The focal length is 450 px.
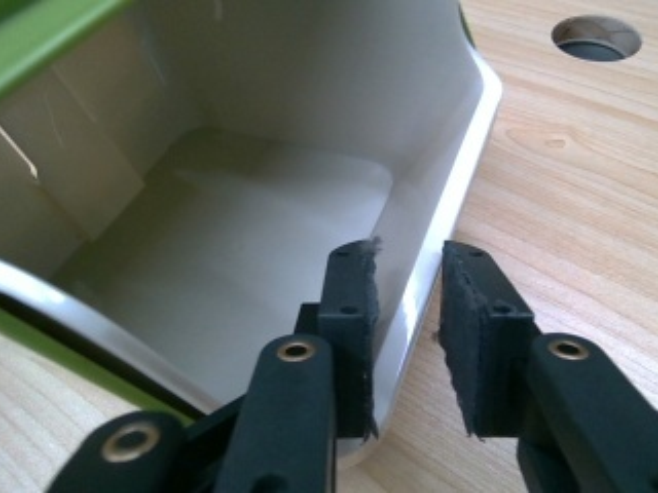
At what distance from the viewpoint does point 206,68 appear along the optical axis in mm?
218

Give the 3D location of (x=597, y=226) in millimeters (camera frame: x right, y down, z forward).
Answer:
(113, -8, 178)

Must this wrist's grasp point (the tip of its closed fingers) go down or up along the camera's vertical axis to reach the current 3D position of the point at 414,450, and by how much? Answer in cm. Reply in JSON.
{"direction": "down", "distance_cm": 5.9}

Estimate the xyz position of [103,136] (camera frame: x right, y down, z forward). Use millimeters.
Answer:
(-98, -49, 206)

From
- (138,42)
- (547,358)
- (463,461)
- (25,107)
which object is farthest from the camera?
(138,42)

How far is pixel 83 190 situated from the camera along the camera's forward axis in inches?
7.97

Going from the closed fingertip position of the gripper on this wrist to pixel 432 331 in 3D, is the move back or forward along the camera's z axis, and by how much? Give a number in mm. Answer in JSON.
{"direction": "forward", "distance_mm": 51}

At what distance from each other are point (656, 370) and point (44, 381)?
0.220m

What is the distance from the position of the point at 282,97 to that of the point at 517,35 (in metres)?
0.160

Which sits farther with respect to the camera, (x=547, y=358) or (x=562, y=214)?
(x=562, y=214)

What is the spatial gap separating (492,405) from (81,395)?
0.509ft

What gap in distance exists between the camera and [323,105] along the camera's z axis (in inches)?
7.96

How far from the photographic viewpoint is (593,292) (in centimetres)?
16.2

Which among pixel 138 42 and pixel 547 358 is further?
pixel 138 42

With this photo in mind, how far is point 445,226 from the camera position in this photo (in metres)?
0.100

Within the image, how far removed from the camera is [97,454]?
5.4 centimetres

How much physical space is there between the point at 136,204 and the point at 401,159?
0.416 ft

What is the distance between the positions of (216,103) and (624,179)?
198mm

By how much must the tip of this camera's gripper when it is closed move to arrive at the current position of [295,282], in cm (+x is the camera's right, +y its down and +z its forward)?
(-3.2, 0.8, 6.9)

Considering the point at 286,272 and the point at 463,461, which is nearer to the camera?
the point at 463,461

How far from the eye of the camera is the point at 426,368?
156mm

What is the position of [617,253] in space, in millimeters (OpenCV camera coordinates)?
(117, 3, 170)

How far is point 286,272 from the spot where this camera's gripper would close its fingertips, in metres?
0.081

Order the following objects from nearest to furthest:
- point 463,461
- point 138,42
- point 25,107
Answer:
point 463,461, point 25,107, point 138,42

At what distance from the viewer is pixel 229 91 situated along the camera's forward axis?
221 millimetres

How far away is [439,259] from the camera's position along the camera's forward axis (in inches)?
3.76

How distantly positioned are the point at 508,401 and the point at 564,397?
18 millimetres
